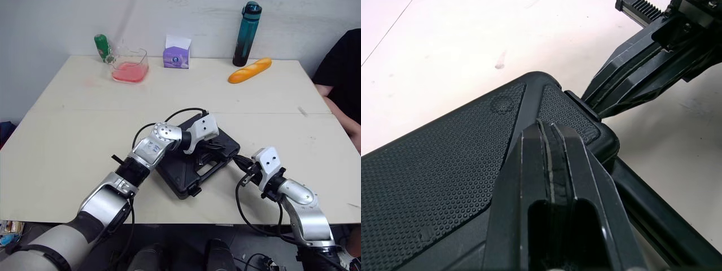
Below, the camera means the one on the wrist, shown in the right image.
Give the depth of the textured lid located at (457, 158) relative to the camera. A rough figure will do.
By my estimate, the textured lid located at (457, 158) is 0.09 meters from the camera.
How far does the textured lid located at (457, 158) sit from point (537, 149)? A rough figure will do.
Between point (537, 149) and the textured lid located at (457, 158), the distance is 0.04 meters.
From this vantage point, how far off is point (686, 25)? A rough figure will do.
The depth of point (686, 25) is 0.11 meters.
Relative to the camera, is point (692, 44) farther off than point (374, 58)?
no
